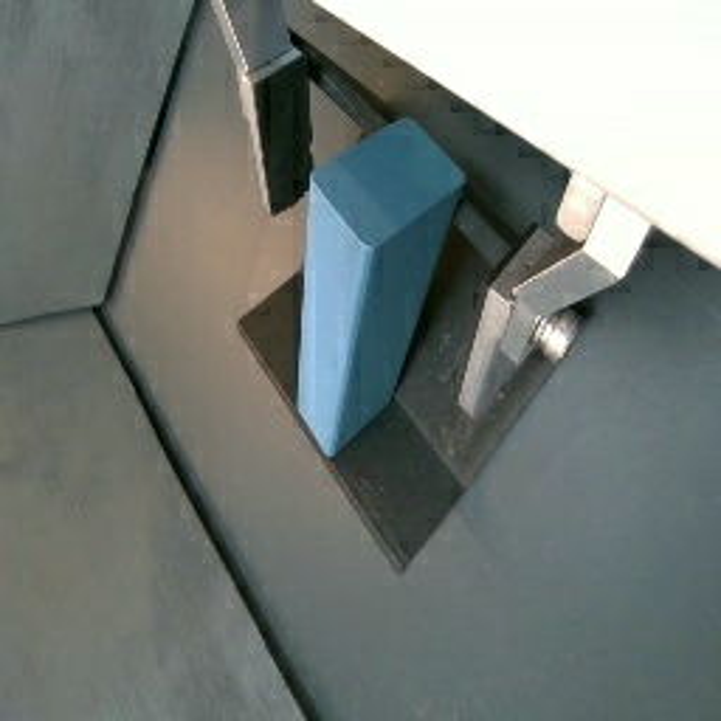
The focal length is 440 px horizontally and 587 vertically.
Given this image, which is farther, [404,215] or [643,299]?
[643,299]

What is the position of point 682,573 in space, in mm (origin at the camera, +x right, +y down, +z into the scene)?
(122, 59, 160)

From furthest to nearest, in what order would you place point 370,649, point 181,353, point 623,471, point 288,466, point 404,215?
1. point 181,353
2. point 288,466
3. point 370,649
4. point 623,471
5. point 404,215

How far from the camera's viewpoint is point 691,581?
15.9cm

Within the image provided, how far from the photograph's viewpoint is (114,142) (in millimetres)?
296

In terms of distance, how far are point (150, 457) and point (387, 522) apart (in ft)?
0.65

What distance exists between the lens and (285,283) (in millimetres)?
232

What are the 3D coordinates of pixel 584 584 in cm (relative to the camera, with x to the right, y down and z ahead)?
(9.5, 6.9, 17.9)

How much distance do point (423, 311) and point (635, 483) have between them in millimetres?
98

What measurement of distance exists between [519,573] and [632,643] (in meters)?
0.04

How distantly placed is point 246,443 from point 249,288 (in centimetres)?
7.3

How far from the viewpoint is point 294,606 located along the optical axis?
0.27 metres

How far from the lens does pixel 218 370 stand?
28.6 centimetres

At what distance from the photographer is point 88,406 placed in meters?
0.32

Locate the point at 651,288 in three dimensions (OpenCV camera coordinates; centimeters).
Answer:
(11.0, -2.0, 15.9)

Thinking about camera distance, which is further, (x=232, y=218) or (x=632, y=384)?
(x=232, y=218)

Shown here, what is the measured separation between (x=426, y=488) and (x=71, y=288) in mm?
300

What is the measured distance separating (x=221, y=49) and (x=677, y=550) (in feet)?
0.97

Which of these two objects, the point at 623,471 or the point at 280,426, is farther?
the point at 280,426

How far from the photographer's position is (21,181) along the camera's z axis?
301mm

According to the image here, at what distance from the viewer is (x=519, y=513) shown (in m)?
0.19

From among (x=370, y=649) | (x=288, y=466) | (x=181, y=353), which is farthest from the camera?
(x=181, y=353)

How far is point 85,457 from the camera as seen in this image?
0.31 metres
